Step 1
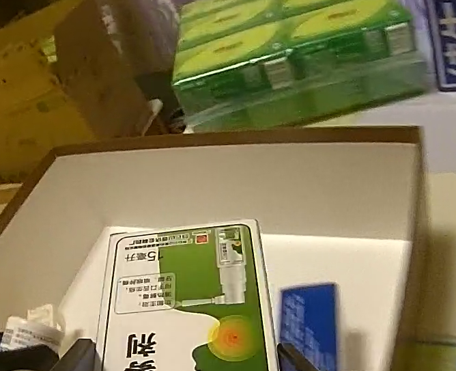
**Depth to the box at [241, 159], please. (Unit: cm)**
41.0

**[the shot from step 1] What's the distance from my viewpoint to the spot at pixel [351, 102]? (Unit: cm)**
54.8

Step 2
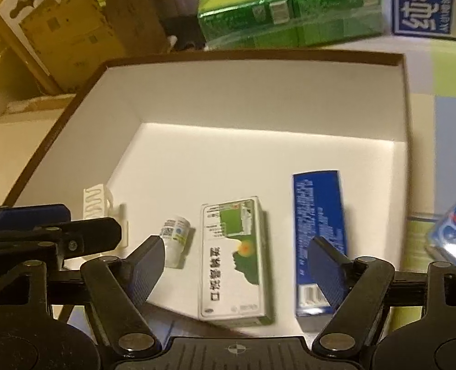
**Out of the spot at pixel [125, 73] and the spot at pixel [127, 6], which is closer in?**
spot at pixel [125, 73]

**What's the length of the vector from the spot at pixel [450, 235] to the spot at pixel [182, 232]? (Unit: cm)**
24.8

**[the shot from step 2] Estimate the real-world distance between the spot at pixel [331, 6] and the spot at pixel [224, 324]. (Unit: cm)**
41.4

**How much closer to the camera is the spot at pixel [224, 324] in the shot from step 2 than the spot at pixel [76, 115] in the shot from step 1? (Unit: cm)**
86.9

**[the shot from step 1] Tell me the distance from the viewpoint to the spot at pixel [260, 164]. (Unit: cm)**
40.5

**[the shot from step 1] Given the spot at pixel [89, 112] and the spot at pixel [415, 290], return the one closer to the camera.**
spot at pixel [415, 290]

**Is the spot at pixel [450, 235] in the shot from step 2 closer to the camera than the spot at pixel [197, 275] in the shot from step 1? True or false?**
False

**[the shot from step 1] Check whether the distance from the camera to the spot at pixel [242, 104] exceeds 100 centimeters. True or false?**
False

